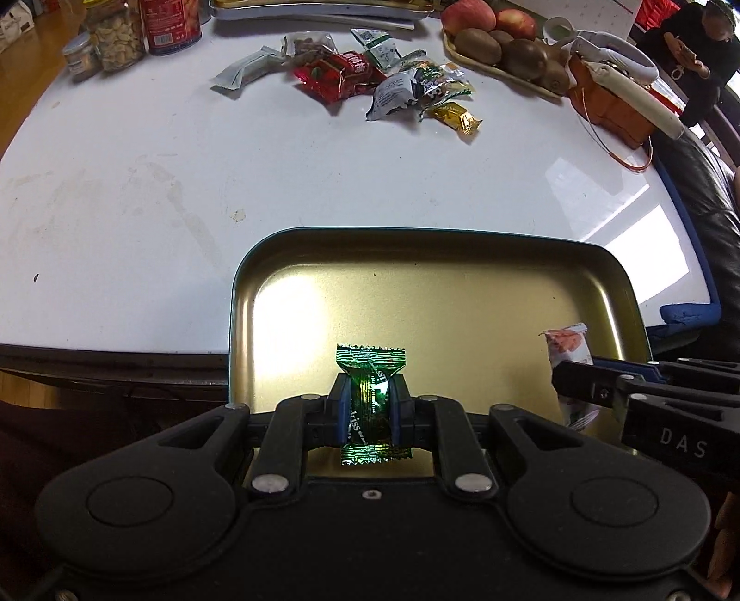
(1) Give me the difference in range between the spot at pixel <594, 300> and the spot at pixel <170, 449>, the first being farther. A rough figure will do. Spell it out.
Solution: twenty centimetres
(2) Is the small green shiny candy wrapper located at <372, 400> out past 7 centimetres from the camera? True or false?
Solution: true
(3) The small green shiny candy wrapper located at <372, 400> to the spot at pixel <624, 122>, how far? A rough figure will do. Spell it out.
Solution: fifty-seven centimetres
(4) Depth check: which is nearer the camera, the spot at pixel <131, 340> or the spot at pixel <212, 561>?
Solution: the spot at pixel <212, 561>
